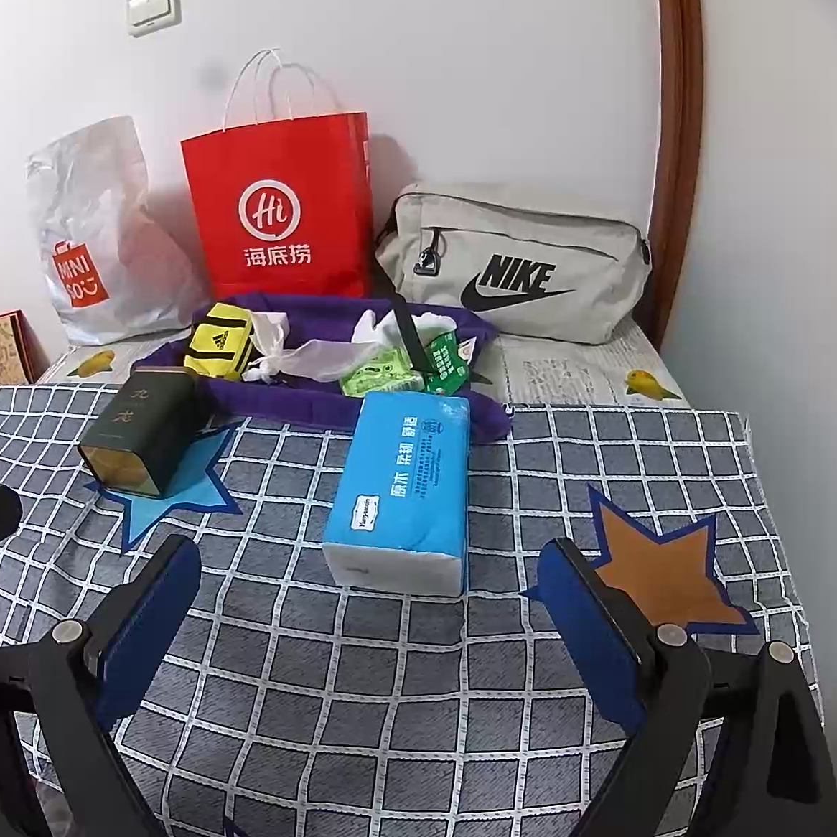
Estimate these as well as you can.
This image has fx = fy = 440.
Input: Suppose two copies of the red paper bag located at (282, 197) slid sideways at the same speed in opposite directions. Which way, left or right, is the one that exits the photo last going?
Output: right
Input: Should a claim that the white Miniso bag located at (118, 278) takes up more space than the blue tissue pack located at (398, 520) be corrected?
Output: no
